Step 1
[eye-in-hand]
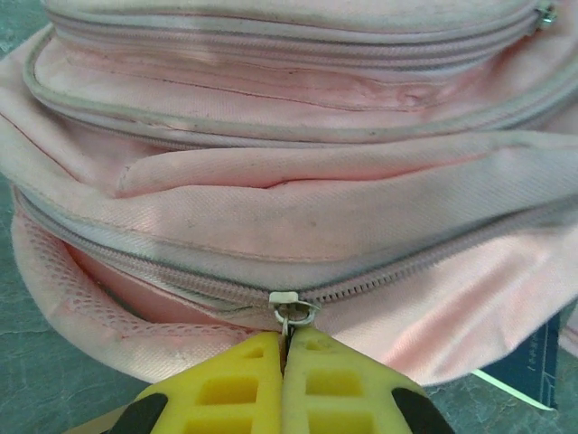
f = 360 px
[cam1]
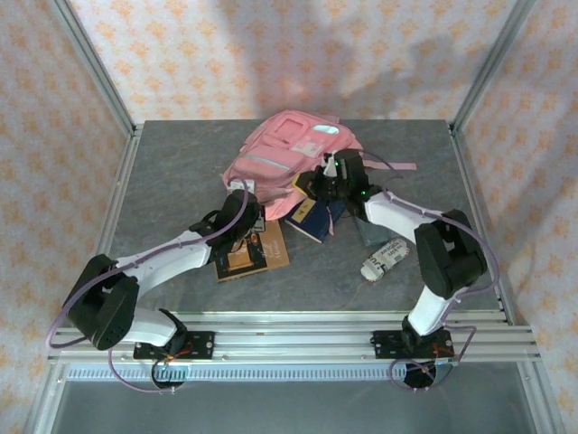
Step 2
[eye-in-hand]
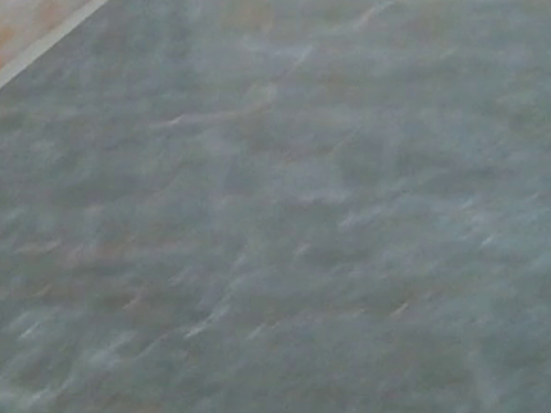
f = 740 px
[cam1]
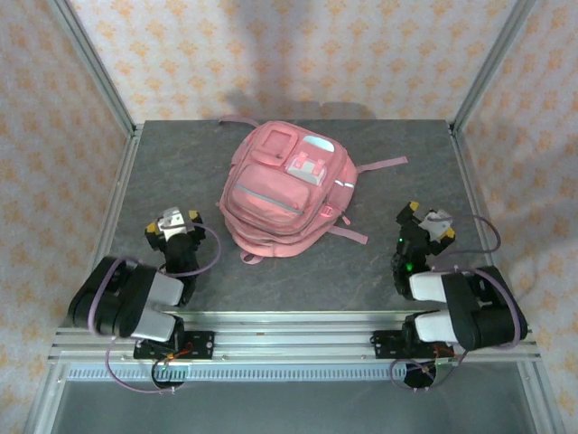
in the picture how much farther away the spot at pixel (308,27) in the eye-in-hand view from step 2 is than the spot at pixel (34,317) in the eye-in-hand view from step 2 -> around 5.9 inches
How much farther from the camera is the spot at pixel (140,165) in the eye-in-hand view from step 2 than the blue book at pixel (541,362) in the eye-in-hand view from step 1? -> 3.0 inches
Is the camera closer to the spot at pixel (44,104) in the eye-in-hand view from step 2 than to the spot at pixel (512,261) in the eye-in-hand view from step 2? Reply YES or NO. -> NO
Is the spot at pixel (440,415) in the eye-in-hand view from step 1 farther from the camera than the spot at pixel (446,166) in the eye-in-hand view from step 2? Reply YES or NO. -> NO
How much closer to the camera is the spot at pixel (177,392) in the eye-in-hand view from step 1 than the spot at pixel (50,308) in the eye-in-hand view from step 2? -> 6.9 inches
